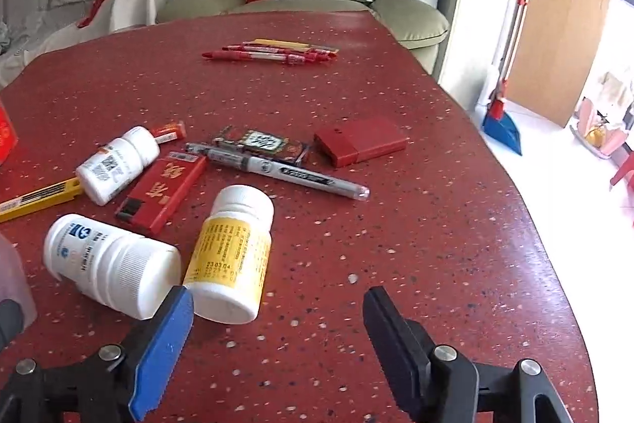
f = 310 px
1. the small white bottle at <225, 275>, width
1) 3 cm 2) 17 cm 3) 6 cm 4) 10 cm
1)
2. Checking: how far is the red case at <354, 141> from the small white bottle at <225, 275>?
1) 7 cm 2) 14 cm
2)
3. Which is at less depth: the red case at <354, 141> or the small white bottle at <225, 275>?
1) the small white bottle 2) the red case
1)
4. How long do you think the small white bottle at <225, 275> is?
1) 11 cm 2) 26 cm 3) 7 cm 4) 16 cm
3)
